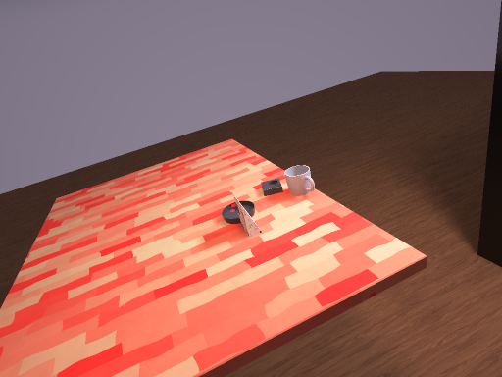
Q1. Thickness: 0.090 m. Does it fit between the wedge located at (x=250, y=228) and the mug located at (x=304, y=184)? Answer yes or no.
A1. yes

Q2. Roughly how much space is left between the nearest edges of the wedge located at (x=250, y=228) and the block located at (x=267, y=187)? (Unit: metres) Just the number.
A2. 0.125

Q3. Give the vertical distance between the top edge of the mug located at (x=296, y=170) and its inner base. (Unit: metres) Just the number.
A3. 0.063

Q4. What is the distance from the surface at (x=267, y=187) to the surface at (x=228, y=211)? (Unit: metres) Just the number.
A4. 0.140

